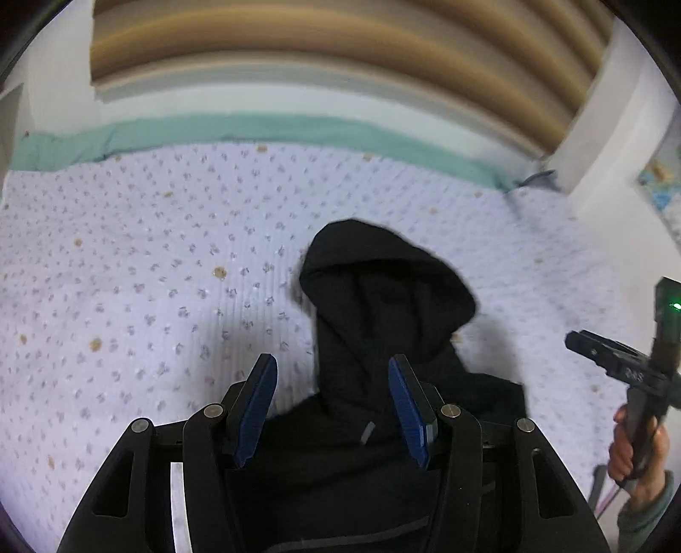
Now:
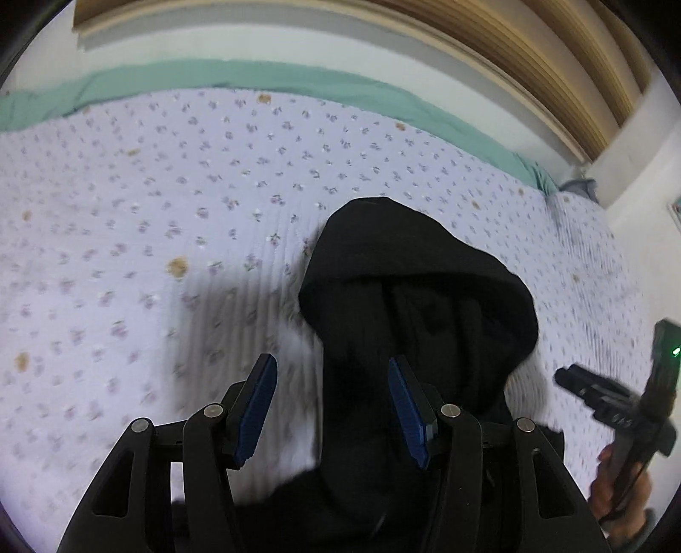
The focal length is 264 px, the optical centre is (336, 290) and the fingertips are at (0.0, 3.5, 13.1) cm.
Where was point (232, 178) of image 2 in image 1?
[247, 211]
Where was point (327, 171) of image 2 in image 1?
[312, 201]
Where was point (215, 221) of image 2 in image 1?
[240, 242]
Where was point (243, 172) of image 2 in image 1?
[254, 207]
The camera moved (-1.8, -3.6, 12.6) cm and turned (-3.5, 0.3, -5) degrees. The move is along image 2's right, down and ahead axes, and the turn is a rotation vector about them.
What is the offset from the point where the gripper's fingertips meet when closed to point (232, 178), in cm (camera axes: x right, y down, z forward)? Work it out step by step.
Match in image 1: (247, 211)
Lens distortion: too large to triangulate
Estimated depth ≈ 24.8 cm
Right of the camera ≈ -11.1 cm
Down from the camera ≈ -12.0 cm
From the fingertips = (right, down, depth) - fingertips = (-11.1, -12.0, 24.8) - (0.0, 3.5, 13.1) = (-11.1, -15.5, 11.7) cm
Between the fingers? no
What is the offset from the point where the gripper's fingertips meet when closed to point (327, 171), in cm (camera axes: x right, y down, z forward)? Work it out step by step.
Match in image 1: (312, 201)
Lens distortion: too large to triangulate
Estimated depth ≈ 29.4 cm
Right of the camera ≈ -1.1 cm
Down from the camera ≈ -14.2 cm
From the fingertips = (right, down, depth) - fingertips = (-1.1, -14.2, 29.4) - (0.0, 3.5, 13.1) = (-1.1, -17.7, 16.3) cm
Between the fingers? no
